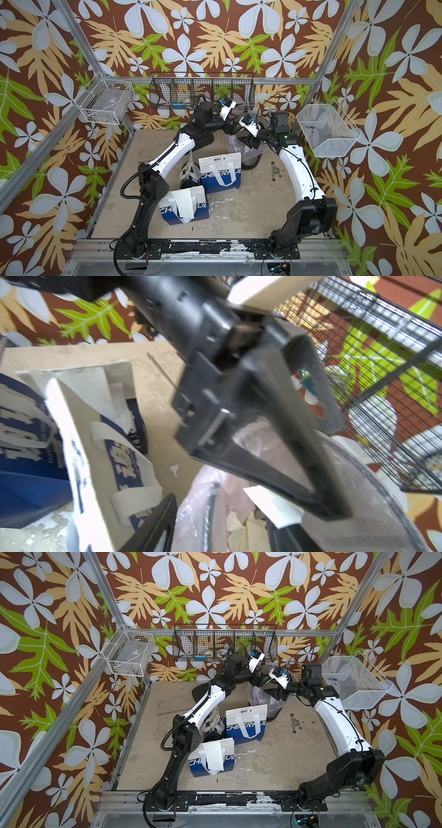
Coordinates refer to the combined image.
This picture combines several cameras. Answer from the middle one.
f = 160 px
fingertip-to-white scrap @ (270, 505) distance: 3 cm
